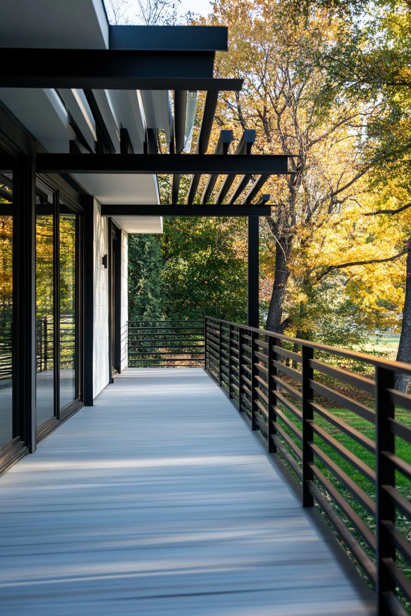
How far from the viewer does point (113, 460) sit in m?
4.70

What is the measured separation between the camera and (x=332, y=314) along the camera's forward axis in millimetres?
16562

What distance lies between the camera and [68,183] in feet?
21.3

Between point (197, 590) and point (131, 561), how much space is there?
0.42 m

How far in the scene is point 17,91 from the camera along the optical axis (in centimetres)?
386

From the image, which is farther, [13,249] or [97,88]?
[13,249]

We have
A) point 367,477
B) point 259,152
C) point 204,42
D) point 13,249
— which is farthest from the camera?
point 259,152

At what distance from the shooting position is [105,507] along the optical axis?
3539mm

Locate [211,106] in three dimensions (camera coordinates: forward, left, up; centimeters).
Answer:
(372, -4, 126)

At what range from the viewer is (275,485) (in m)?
3.93

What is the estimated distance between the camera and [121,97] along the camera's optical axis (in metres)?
4.25

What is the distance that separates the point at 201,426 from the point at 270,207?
319cm

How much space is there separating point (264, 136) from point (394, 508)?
12861 millimetres

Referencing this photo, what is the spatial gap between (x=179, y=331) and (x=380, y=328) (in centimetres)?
601

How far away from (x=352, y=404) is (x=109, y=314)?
762 cm

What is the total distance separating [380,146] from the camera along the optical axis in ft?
38.7

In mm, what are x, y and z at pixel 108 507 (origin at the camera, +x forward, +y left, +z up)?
(3529, 573, -1180)

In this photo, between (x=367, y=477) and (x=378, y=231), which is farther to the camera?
(x=378, y=231)

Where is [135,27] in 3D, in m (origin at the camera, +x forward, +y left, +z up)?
(3.18, 0.38, 1.50)

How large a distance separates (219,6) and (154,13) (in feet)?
5.44

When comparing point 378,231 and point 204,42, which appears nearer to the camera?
point 204,42

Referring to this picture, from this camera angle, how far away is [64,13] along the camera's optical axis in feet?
9.27

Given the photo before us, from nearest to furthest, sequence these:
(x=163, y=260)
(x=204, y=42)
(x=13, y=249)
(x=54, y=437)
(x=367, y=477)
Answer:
(x=367, y=477) → (x=204, y=42) → (x=13, y=249) → (x=54, y=437) → (x=163, y=260)
